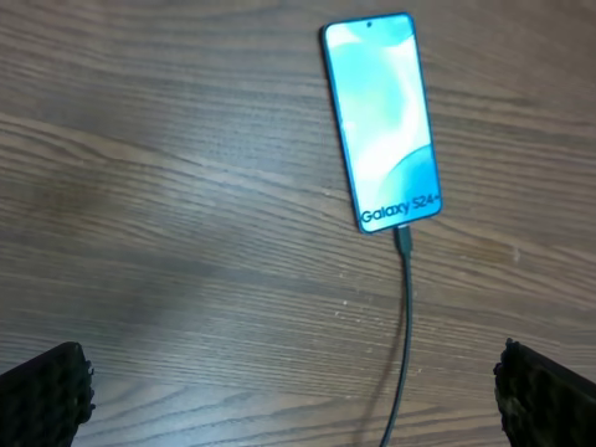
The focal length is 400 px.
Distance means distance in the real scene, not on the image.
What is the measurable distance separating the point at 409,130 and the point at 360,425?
0.805 ft

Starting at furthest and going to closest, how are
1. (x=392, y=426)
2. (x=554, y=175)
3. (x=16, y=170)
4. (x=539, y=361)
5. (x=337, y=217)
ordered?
(x=554, y=175) → (x=392, y=426) → (x=337, y=217) → (x=16, y=170) → (x=539, y=361)

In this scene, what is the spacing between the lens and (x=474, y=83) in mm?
342

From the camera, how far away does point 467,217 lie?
0.353m

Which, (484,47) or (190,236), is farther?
(484,47)

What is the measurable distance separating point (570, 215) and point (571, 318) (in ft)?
0.338

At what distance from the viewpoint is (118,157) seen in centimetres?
26.0

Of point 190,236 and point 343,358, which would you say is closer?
point 190,236

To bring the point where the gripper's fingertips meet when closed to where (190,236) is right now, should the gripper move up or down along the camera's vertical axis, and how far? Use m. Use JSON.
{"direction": "up", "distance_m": 0.025}

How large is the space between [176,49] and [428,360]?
31.9cm

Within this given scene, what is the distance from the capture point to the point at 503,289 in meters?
0.374

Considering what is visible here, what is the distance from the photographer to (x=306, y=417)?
324 millimetres

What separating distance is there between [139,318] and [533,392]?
0.250 m

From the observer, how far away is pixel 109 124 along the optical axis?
10.10 inches

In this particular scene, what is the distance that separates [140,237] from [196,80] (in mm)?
114

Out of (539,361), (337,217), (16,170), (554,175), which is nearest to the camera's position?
(539,361)

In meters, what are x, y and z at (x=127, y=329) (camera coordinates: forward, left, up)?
(0.273, 0.118, -0.073)

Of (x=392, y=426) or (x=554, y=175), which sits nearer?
(x=392, y=426)

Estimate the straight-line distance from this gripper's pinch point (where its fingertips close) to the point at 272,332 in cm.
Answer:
21.8

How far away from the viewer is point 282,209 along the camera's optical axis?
29.9 cm

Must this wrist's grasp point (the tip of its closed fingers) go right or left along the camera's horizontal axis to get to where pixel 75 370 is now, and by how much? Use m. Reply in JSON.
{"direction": "left", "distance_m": 0.044}

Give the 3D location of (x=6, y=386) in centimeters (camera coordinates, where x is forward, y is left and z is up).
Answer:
(6.6, 5.0, -2.8)

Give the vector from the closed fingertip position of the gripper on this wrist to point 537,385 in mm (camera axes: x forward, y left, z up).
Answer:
(-11, -53, 1)

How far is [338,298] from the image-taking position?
321 mm

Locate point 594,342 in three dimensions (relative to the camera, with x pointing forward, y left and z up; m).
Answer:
(0.418, -0.301, -0.121)

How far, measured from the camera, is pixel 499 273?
37.1cm

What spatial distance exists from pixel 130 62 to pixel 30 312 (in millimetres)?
175
